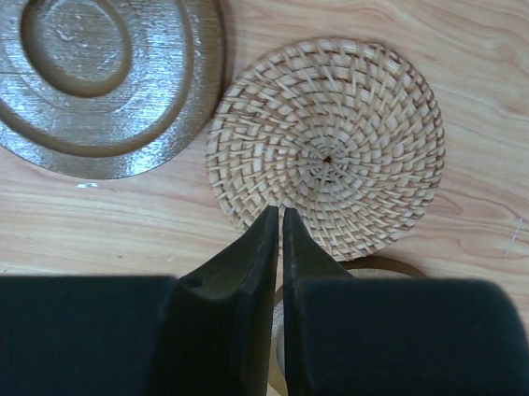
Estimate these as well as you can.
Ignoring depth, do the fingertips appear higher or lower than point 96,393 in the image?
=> higher
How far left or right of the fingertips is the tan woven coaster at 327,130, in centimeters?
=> right by 2cm
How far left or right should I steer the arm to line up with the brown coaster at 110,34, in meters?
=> left by 0.06m
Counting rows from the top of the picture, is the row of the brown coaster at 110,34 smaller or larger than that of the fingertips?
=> smaller
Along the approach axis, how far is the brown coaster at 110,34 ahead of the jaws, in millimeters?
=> 46mm
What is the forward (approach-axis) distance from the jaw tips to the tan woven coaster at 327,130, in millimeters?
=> 33mm
